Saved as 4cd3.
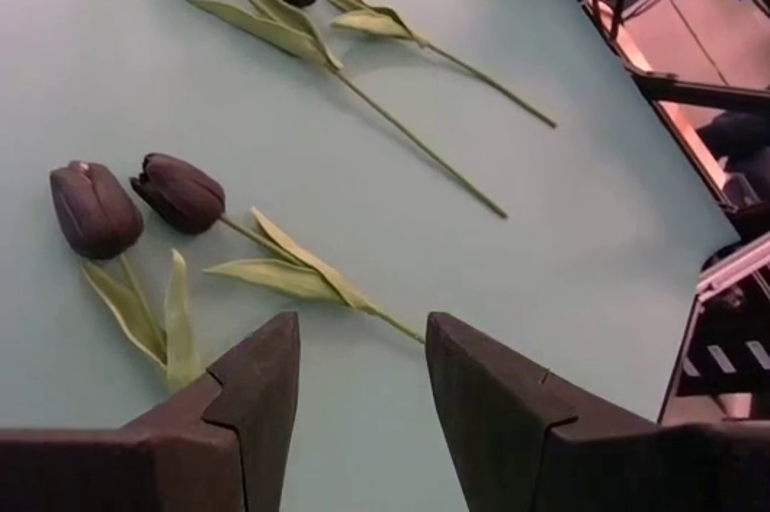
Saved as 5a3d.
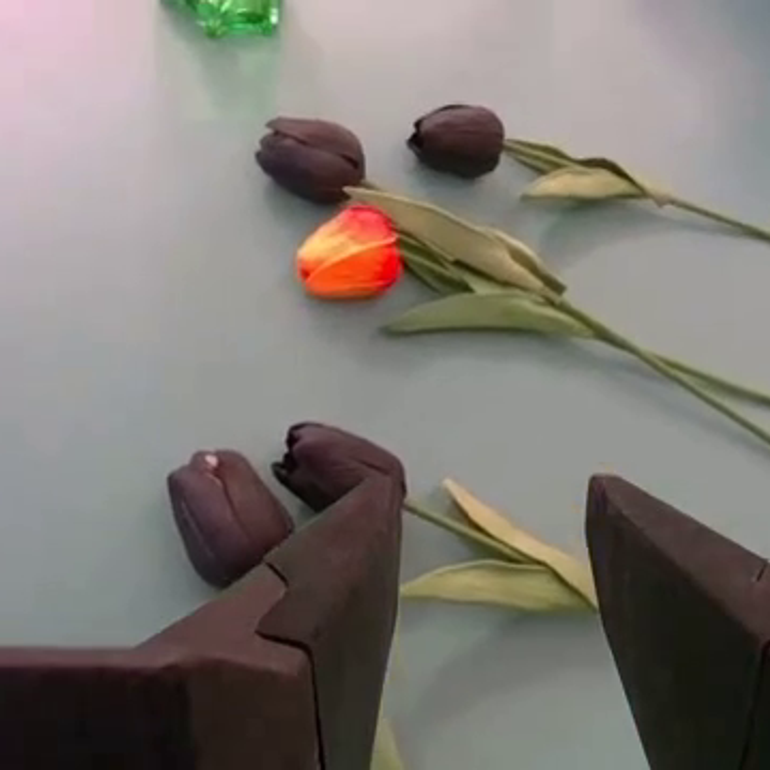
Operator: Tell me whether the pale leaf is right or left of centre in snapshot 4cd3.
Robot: left
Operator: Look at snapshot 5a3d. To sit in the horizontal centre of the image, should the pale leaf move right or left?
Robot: left
